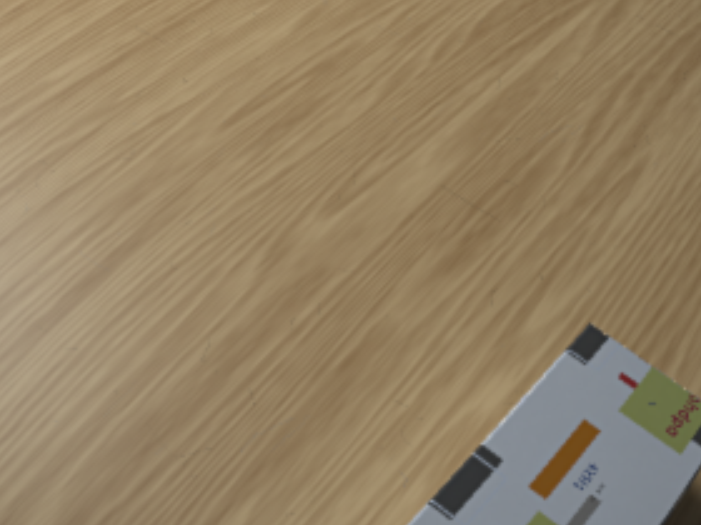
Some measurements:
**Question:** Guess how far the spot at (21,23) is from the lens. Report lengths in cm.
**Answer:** 32.8 centimeters.

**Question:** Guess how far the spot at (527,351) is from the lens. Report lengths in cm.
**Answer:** 22.2 centimeters.

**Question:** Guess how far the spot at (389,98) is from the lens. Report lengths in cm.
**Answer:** 29.3 centimeters.

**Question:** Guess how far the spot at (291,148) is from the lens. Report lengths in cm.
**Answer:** 27.4 centimeters.

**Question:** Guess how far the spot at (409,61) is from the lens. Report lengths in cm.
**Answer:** 30.9 centimeters.

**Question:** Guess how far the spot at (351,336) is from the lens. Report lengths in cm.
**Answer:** 22.5 centimeters.

